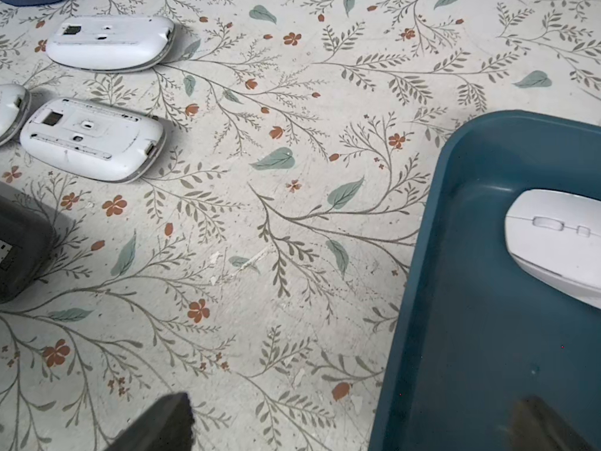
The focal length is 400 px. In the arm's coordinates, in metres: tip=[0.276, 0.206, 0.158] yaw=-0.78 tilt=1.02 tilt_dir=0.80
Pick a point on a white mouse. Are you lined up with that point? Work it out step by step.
White mouse: pixel (585, 245)
Spot straight below the gripper: (363, 437)
Error right in the picture ≈ 0.131 m
Error up in the picture ≈ 0.091 m
Picture right, in the arm's axes = (cos(yaw), sin(yaw)) = (cos(-0.78), sin(-0.78)) = (0.711, -0.703)
Picture up, in the arm's axes = (-sin(yaw), cos(yaw)) = (0.703, 0.711)
Move = error right * picture right + error up * picture up = 0.131 * (0.711, -0.703) + 0.091 * (0.703, 0.711) = (0.157, -0.027) m
Target = tip + move = (0.276, 0.206) + (0.157, -0.027) = (0.433, 0.179) m
Distance to move = sqrt(0.157^2 + (-0.027)^2) = 0.159 m
Lined up (within 0.02 m)? 0.159 >= 0.02, so no
